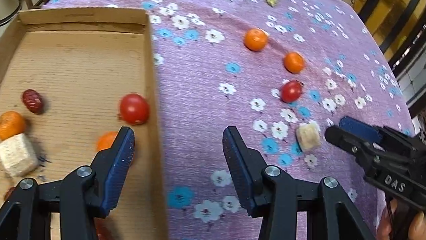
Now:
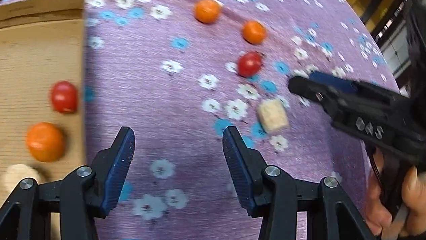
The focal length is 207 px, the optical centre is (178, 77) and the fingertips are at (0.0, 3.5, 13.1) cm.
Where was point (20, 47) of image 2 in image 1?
[77, 53]
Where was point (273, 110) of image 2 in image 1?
[308, 132]
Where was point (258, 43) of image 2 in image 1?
[297, 72]
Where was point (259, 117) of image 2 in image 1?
[297, 138]
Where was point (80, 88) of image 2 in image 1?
[151, 102]
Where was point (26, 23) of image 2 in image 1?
[83, 29]
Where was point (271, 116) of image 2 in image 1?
[307, 137]
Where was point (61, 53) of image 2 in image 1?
[122, 65]
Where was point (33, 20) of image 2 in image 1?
[90, 27]
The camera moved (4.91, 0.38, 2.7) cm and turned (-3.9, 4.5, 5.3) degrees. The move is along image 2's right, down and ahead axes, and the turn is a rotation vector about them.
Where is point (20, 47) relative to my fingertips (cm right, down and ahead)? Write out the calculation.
In image 1: (77, 53)
Lens distortion: too large to triangulate
Depth ≈ 20.8 cm
Right of the camera ≈ -20.3 cm
Down from the camera ≈ -3.9 cm
Offset = (right, down, depth) - fingertips = (-20.3, -3.9, 20.8) - (0.0, 3.5, 13.1) = (-20.3, -7.4, 7.7) cm
Would the fingertips close on that exact spot? no
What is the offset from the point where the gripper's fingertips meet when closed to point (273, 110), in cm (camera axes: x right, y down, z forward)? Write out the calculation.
In image 1: (308, 132)
Lens distortion: too large to triangulate
Depth ≈ 19.1 cm
Right of the camera ≈ 9.6 cm
Down from the camera ≈ 3.3 cm
Offset = (right, down, depth) - fingertips = (9.6, 3.3, 19.1) - (0.0, 3.5, 13.1) = (9.6, -0.2, 6.0) cm
Would the fingertips close on that exact spot? no
